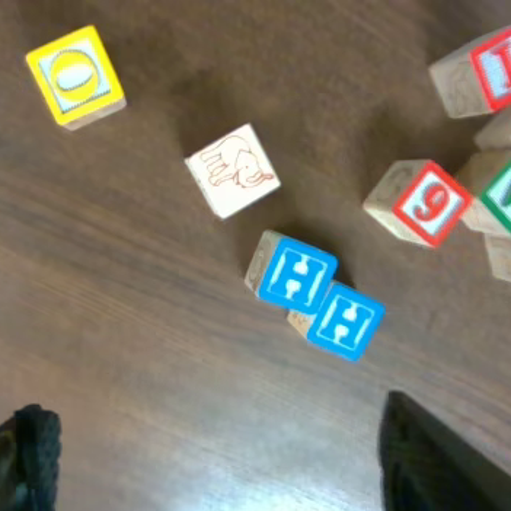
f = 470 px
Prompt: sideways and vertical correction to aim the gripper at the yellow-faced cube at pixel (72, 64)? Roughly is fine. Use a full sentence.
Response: Depth aside, aligning with the yellow-faced cube at pixel (72, 64) needs a move of 5 cm left and 6 cm up.

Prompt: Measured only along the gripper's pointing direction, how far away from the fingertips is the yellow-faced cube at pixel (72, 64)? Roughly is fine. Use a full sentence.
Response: Moving straight along its axis, the tool tip reaches the level of the yellow-faced cube at pixel (72, 64) after 13 cm.

